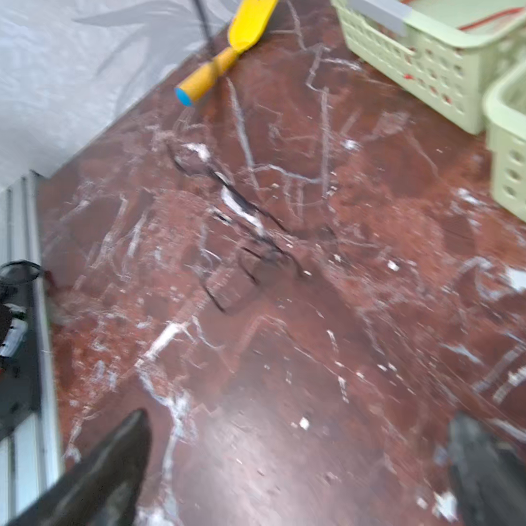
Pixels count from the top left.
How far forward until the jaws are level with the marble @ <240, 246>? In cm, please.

about 20.1 cm

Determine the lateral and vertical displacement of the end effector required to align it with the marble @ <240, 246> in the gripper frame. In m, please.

0.047 m left; 0.053 m down

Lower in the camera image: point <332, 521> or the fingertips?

point <332, 521>

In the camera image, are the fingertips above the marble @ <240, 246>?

no

